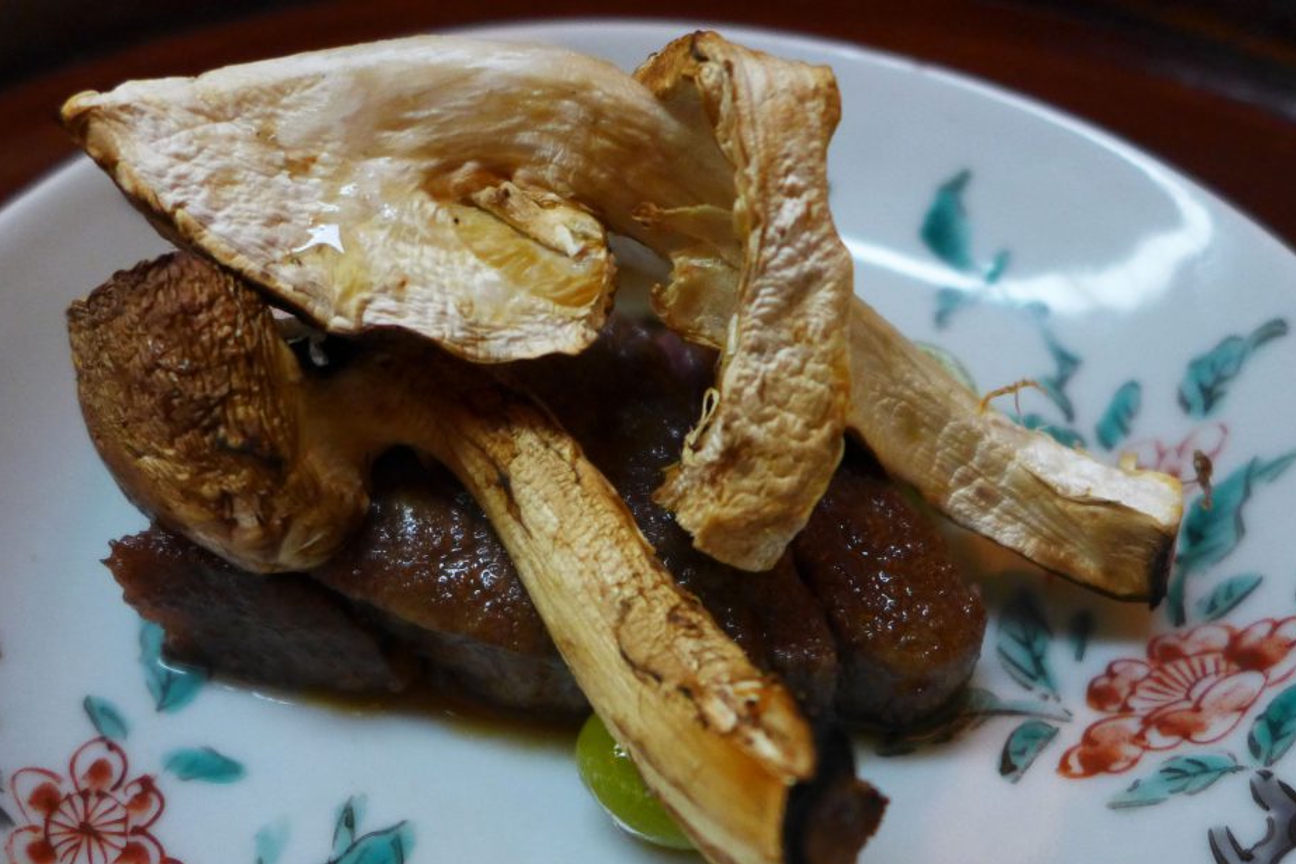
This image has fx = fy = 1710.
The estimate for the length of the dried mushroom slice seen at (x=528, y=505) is 3.5 inches.
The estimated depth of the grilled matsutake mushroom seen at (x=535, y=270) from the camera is 6.2 inches.
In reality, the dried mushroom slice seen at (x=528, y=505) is 1.1 inches wide.
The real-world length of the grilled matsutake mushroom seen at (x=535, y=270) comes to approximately 4.3 inches.
